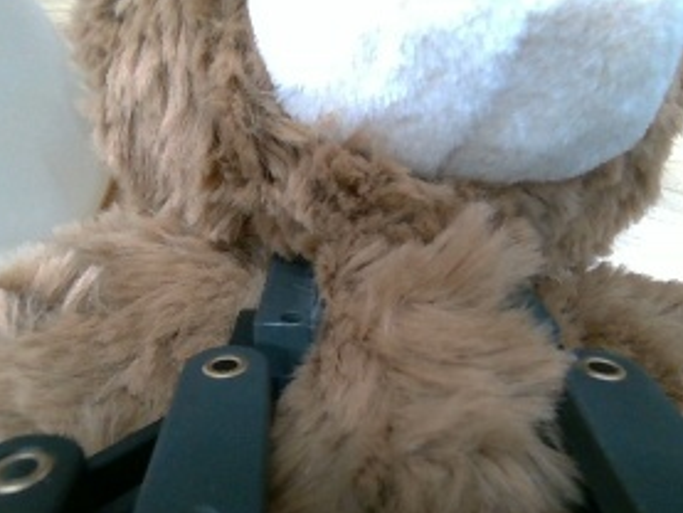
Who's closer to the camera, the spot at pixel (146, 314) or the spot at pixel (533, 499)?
The nearer to the camera, of the spot at pixel (146, 314) and the spot at pixel (533, 499), is the spot at pixel (533, 499).
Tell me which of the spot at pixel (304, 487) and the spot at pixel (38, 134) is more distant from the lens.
Of the two, the spot at pixel (304, 487) and the spot at pixel (38, 134), the farther is the spot at pixel (38, 134).
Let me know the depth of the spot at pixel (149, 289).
Relative to the camera, the spot at pixel (149, 289) sits at a depth of 9.2 centimetres.
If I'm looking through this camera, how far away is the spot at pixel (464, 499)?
The spot at pixel (464, 499) sits 6.1 centimetres from the camera.
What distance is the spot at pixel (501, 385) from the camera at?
The distance from the camera to the spot at pixel (501, 385) is 7.0 centimetres.
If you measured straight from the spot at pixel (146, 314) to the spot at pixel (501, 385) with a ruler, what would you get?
Between the spot at pixel (146, 314) and the spot at pixel (501, 385), the distance is 5.7 centimetres.
